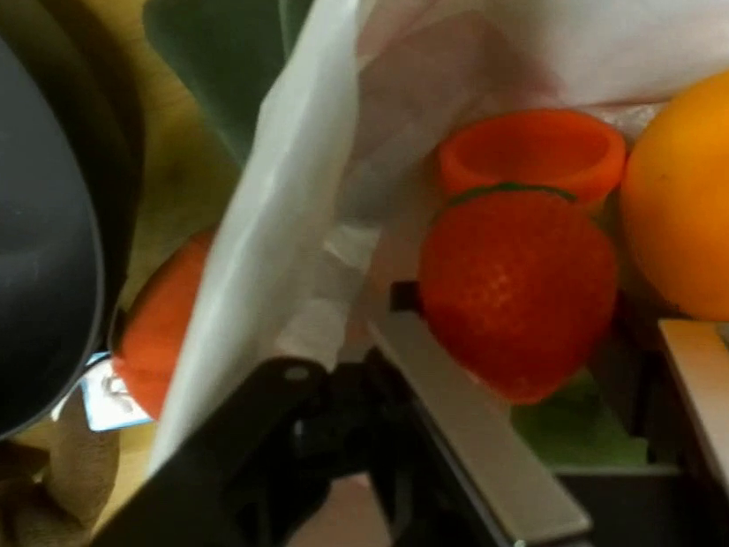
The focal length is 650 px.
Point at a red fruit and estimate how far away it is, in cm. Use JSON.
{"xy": [516, 270], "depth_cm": 12.9}
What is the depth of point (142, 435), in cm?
28.9
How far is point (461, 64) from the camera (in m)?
0.184
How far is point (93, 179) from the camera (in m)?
0.165
